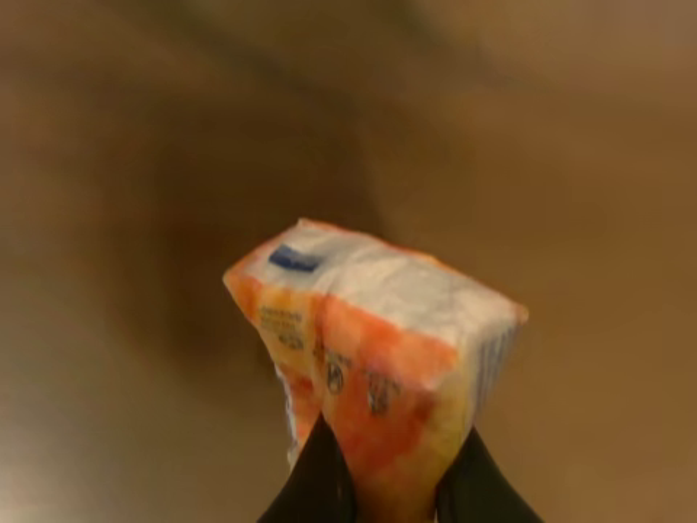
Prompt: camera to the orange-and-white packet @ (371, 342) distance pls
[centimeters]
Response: 7.0 centimeters.

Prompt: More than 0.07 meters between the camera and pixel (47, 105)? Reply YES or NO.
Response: YES.

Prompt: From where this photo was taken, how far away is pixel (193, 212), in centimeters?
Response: 12.8 centimeters.

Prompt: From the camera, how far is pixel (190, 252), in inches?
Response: 5.1 inches.

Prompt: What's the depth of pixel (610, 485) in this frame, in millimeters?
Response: 219 millimeters.

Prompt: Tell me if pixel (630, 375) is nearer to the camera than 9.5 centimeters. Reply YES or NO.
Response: NO.

